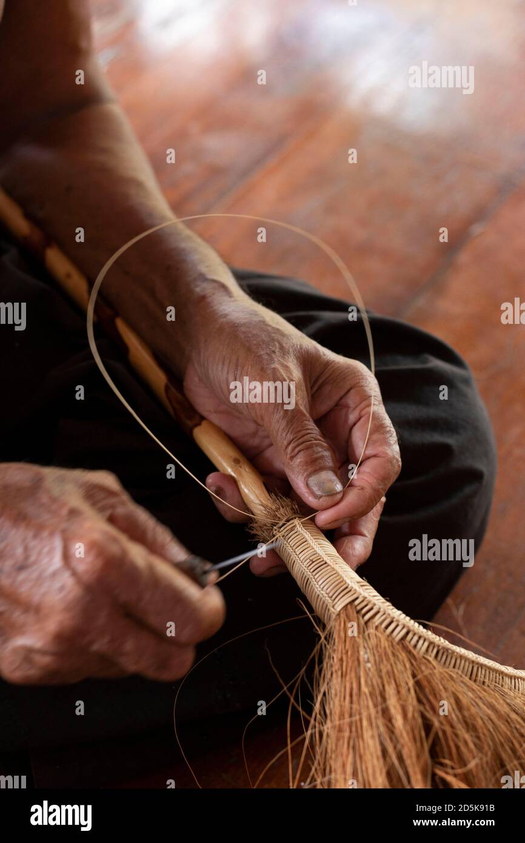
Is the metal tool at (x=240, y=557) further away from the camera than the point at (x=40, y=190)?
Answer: No
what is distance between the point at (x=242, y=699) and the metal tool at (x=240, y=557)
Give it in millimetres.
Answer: About 98 mm, straight-line.
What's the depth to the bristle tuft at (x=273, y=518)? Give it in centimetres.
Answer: Looks like 77.7 cm.
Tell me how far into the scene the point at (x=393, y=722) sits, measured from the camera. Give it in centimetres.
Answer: The point at (x=393, y=722) sits about 69.7 cm away.
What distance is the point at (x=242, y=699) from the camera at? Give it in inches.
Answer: Estimated at 31.1 in.
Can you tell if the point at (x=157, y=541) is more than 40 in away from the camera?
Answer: No
